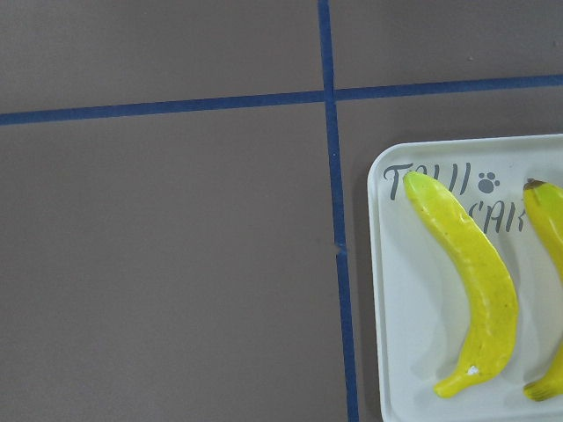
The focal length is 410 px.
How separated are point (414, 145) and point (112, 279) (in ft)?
0.956

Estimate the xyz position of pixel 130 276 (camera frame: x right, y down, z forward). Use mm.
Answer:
(-135, 56, 365)

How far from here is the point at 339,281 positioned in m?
0.369

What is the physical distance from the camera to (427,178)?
0.343 meters

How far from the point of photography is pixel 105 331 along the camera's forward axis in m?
0.366

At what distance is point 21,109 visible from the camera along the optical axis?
1.172ft

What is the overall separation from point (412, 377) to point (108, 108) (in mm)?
363

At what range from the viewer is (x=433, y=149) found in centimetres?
36.4

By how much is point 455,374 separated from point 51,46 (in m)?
0.458

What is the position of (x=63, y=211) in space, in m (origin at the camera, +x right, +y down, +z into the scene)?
(-0.193, -0.002, 0.361)

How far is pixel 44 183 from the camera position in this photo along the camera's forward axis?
0.360 metres

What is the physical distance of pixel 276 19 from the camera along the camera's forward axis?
0.359 meters

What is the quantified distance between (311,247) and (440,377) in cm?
16.8

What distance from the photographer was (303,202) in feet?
1.201

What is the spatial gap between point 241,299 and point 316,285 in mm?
68

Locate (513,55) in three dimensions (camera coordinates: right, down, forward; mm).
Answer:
(208, -141, 366)

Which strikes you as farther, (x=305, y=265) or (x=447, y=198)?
(x=305, y=265)

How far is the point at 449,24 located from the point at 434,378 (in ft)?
1.049

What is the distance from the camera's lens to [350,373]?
37.2 centimetres
